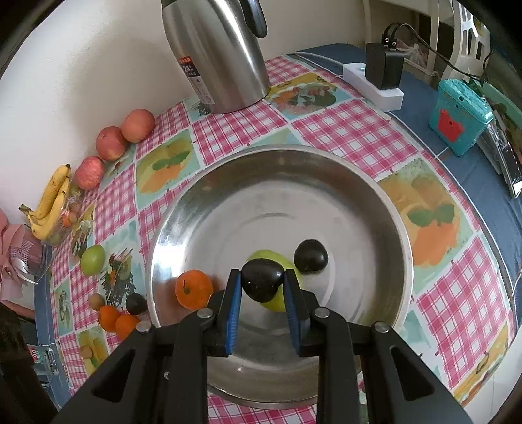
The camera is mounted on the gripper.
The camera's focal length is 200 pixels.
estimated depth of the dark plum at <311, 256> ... 15.4 centimeters
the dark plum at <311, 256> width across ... 2.9 centimeters
